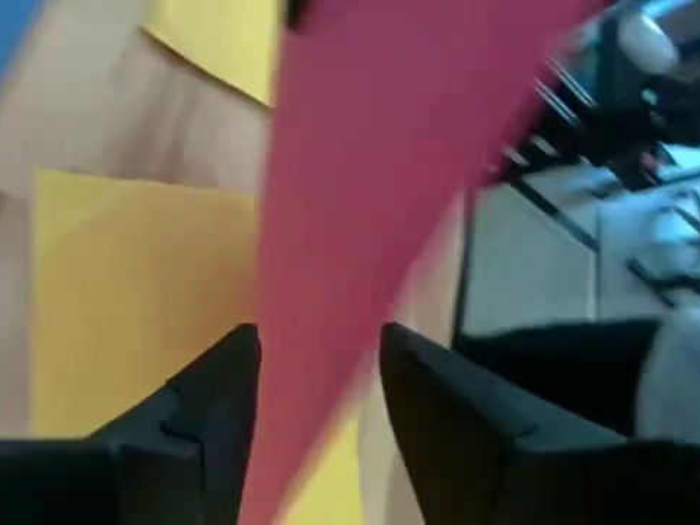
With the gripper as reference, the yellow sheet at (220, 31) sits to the left.
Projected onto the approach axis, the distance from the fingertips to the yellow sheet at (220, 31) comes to 31 centimetres.
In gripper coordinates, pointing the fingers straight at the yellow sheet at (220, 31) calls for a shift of 6 centimetres to the left and 10 centimetres up.
